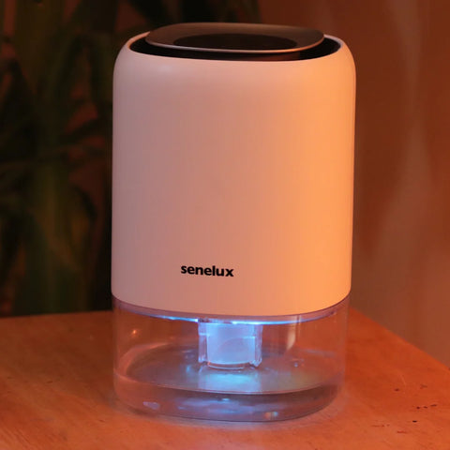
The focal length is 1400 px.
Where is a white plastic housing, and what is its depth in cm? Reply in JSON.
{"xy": [232, 183], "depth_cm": 81.9}
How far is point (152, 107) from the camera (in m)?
0.825
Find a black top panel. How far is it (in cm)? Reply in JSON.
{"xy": [235, 41], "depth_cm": 85.0}
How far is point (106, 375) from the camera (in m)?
0.941
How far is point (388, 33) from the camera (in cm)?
104.5
